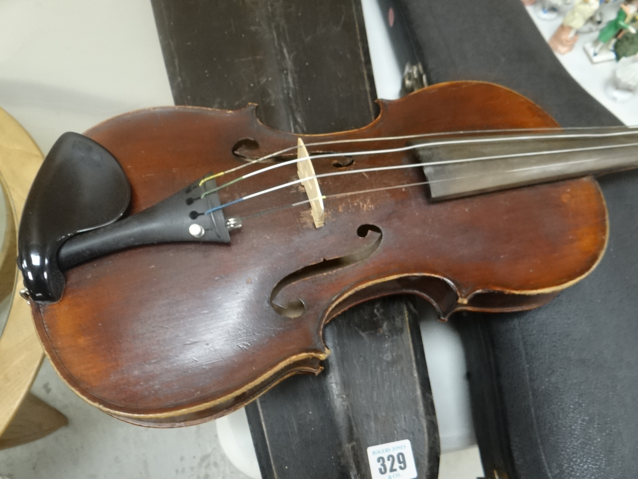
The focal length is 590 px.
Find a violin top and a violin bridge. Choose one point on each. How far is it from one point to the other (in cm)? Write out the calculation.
Violin top: pixel (299, 265), depth ≈ 29.7 cm
Violin bridge: pixel (310, 183), depth ≈ 29.6 cm
Offset across the image ≈ 4.1 cm
Depth offset = 29.7 - 29.6 = 0.1 cm
Distance = sqrt(offset across the image^2 + depth offset^2) = sqrt(4.1^2 + 0.1^2) = 4.1 cm
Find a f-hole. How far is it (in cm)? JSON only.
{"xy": [323, 270], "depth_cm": 30.6}
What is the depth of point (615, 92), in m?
0.419
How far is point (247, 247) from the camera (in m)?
0.294
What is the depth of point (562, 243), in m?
0.316
